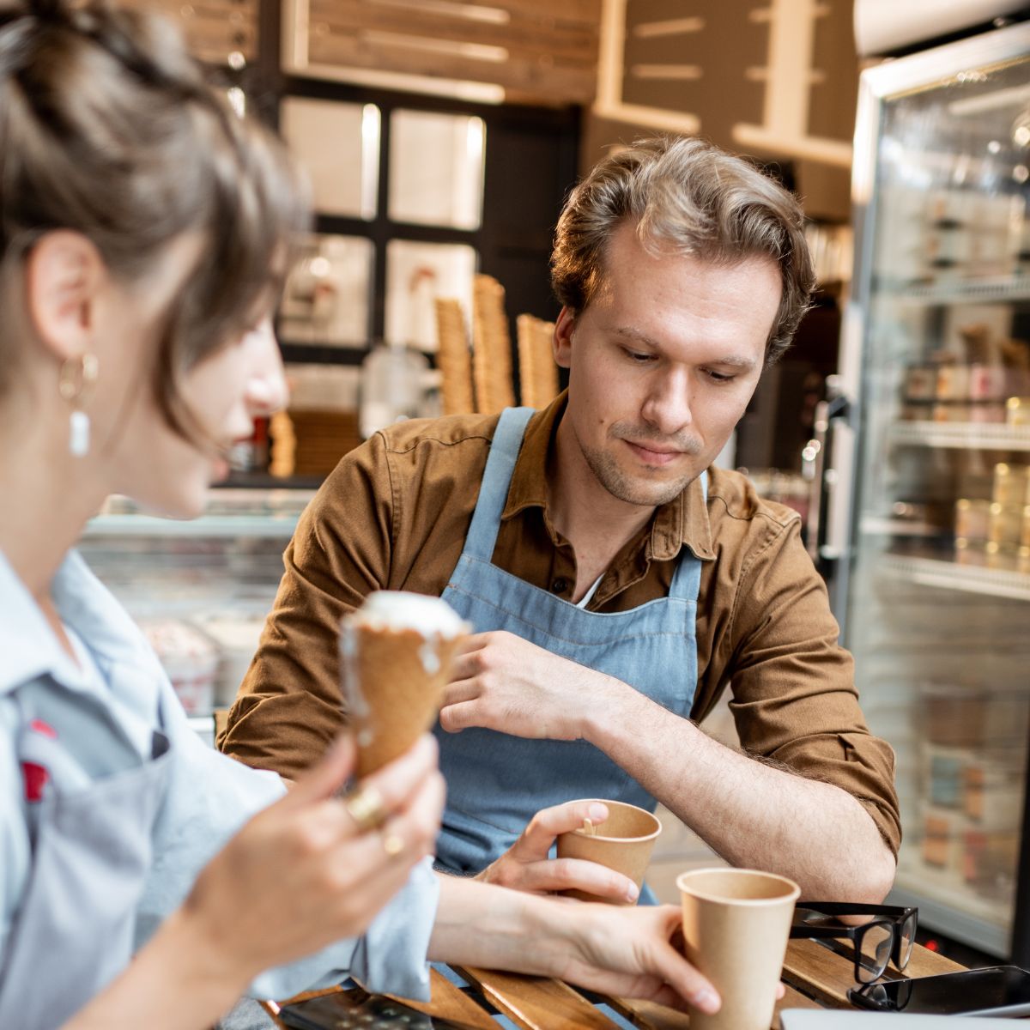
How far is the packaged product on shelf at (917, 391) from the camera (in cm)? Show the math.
Endpoints: (920, 364), (918, 419)
Real size ≈ 16.4 cm
Size in the image = √((920 - 918)² + (419 - 364)²) = 55 px
Focal length ≈ 1190 px
Distance = focal length × real size / size in the image = 1190 × 16.4 / 55 = 354.8 cm
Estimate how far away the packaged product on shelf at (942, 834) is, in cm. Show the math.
Endpoints: (941, 808), (941, 869)
Real size ≈ 17.6 cm
Size in the image = 869 - 808 = 61 px
Distance = focal length × real size / size in the image = 1190 × 17.6 / 61 = 343.3 cm
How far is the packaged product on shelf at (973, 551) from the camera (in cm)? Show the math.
Endpoints: (955, 557), (988, 557)
Real size ≈ 9.4 cm
Size in the image = 988 - 955 = 33 px
Distance = focal length × real size / size in the image = 1190 × 9.4 / 33 = 339.0 cm
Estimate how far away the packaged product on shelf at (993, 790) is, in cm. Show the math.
Endpoints: (991, 760), (991, 830)
Real size ≈ 20.3 cm
Size in the image = 830 - 760 = 70 px
Distance = focal length × real size / size in the image = 1190 × 20.3 / 70 = 345.1 cm
